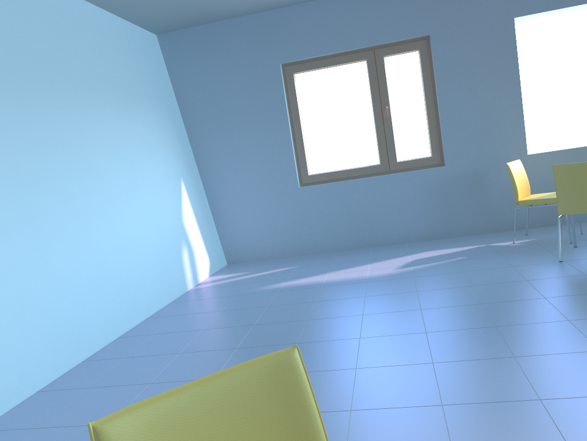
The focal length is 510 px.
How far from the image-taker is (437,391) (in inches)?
81.1

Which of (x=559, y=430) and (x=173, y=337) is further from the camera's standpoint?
(x=173, y=337)

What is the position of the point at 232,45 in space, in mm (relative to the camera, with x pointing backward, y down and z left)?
(-5178, -1784, 622)

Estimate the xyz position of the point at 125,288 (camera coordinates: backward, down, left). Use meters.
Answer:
(-3.64, 0.49, 1.20)

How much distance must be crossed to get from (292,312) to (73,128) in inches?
75.7

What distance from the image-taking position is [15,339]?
2.63 meters

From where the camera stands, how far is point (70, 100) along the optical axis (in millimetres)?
3474

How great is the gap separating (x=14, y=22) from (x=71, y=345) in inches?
78.8

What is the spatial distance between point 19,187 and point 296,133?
2986mm

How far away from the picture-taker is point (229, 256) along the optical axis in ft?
18.1

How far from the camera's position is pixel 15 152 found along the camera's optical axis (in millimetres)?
2826

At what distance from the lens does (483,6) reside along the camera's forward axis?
4.72 m

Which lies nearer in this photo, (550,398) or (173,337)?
(550,398)

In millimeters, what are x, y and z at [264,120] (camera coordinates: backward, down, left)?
(-5232, -1024, 298)

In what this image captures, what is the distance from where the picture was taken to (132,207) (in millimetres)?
3902

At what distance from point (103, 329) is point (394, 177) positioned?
3.07m

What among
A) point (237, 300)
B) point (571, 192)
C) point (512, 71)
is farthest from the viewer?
point (512, 71)

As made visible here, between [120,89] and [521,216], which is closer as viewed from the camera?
[120,89]

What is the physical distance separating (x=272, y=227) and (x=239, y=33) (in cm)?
201

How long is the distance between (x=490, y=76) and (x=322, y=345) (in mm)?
3345

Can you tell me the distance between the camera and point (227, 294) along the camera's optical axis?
4193 millimetres

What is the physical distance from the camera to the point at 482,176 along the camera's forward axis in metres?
4.94

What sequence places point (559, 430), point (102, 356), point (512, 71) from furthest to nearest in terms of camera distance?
point (512, 71), point (102, 356), point (559, 430)
